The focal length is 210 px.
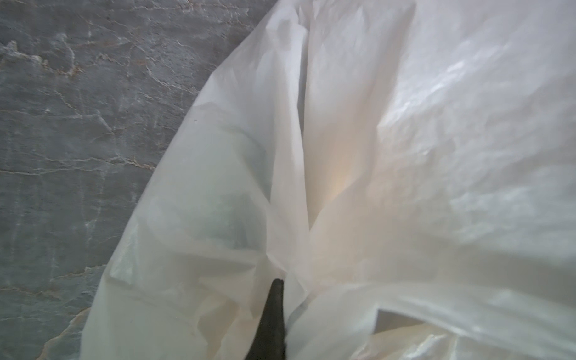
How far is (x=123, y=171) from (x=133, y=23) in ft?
0.326

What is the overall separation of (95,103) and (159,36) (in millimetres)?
62

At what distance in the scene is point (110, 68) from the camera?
13.8cm

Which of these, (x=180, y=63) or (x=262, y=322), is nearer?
(x=262, y=322)

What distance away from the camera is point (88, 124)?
0.433 feet

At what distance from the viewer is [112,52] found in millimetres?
140

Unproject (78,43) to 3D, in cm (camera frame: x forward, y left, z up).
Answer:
(13.4, 13.8, 8.4)

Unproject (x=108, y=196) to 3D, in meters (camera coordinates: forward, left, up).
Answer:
(0.132, 0.113, -0.009)

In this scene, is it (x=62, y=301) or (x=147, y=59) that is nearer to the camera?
(x=62, y=301)

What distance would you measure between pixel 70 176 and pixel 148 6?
12.2cm

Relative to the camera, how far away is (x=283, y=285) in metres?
0.087

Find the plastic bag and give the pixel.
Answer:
[409, 140]

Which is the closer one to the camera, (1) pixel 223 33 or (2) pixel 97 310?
(2) pixel 97 310

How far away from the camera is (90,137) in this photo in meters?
0.132

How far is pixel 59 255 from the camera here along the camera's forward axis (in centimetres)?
12.2

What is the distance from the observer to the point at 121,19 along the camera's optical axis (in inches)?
5.64

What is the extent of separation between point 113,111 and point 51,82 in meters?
0.037

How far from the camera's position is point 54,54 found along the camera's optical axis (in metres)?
0.130
